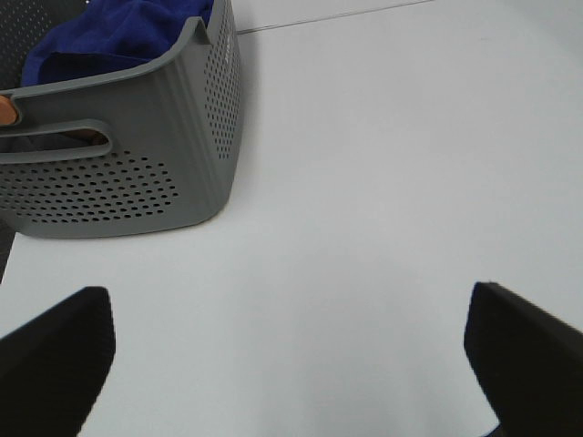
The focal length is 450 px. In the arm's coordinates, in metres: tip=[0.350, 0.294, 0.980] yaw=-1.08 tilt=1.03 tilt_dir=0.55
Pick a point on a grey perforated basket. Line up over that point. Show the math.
Grey perforated basket: at (137, 174)
Where the gripper would land: below the picture
Error right in the picture ≈ -0.142 m
Error up in the picture ≈ 0.203 m
Picture right, in the arm's axes = (cos(yaw), sin(yaw)) = (cos(-1.08), sin(-1.08)) = (0.471, -0.882)
Picture up, in the arm's axes = (-sin(yaw), cos(yaw)) = (0.882, 0.471)
Move = error right · picture right + error up · picture up = -0.142 · (0.471, -0.882) + 0.203 · (0.882, 0.471) = (0.112, 0.221) m
Goal = tip + move = (0.350, 0.294) + (0.112, 0.221) = (0.462, 0.515) m
Distance to move = √(0.112² + 0.221²) = 0.248 m
Lined up before moving (within 0.02 m)? 0.248 ≥ 0.02, so no
